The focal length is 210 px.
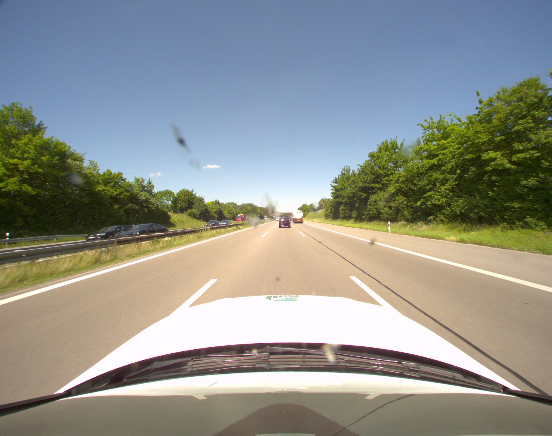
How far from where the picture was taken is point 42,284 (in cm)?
502

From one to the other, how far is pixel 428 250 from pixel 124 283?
11016 millimetres

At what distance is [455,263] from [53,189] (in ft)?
124

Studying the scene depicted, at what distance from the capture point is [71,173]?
89.5 feet

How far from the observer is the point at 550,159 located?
10.9m

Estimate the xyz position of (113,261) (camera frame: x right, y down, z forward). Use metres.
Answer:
(-6.18, 1.66, 7.66)

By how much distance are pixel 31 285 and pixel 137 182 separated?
45838mm

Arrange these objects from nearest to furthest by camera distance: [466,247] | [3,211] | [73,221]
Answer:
[466,247]
[3,211]
[73,221]

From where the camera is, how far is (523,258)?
6.96 metres

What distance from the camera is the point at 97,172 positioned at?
1351 inches

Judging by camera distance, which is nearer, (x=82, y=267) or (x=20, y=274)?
(x=20, y=274)

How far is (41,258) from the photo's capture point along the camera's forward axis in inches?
257

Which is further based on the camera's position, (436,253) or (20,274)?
(436,253)

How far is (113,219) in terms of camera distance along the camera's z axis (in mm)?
35306

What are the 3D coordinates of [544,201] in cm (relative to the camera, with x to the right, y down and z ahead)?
(1513, -88, 1181)

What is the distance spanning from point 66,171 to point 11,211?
789 centimetres

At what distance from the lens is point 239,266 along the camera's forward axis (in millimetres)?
6644

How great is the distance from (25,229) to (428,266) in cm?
3791

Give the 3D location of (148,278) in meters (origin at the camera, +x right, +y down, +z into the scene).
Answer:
(-3.46, 1.59, 5.42)

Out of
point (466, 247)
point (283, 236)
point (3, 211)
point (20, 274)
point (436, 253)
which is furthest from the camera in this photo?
point (3, 211)

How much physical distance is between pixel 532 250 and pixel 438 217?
1108cm

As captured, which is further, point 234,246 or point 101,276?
point 234,246

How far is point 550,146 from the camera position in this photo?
1090 centimetres
